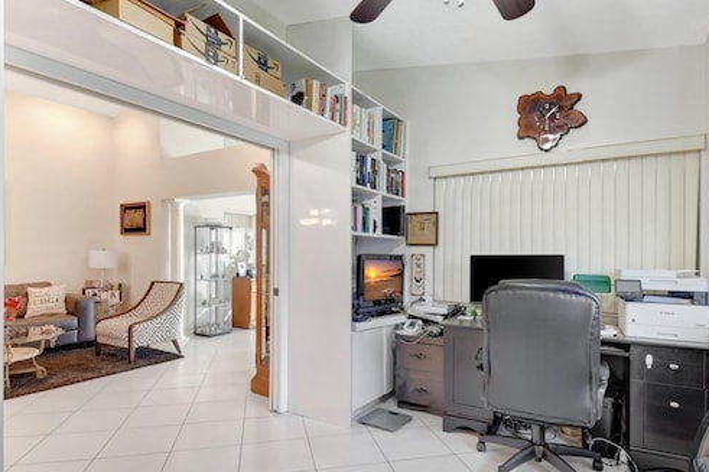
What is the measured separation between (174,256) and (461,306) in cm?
439

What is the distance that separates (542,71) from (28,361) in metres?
5.67

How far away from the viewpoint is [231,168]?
17.6 ft

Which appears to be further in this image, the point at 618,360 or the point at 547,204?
the point at 547,204

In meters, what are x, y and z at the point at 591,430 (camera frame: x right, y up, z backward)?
(1.50, -1.24, -2.44)

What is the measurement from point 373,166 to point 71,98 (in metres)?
5.16

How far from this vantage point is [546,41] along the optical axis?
3.01 meters

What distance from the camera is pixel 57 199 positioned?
19.8 feet

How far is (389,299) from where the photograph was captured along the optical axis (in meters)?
3.48

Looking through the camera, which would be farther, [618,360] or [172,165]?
[172,165]

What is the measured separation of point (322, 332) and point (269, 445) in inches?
32.7

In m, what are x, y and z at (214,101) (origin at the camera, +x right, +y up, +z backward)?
(-0.79, 0.75, -2.35)

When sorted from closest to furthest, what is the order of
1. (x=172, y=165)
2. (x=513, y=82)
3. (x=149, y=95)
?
(x=149, y=95)
(x=513, y=82)
(x=172, y=165)

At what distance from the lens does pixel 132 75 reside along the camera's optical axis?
2.07 metres

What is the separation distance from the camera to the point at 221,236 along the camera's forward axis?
6.59 metres

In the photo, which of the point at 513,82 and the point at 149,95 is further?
the point at 513,82

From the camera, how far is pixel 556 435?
2682 millimetres

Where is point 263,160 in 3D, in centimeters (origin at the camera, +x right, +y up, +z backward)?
(-113, 92, -511)

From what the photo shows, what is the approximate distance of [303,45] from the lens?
3110 mm

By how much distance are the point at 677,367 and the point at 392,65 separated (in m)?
3.13

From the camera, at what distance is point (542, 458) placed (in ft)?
7.17

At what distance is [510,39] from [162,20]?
2.39 meters

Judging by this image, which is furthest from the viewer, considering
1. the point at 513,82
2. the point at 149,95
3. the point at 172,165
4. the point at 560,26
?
the point at 172,165
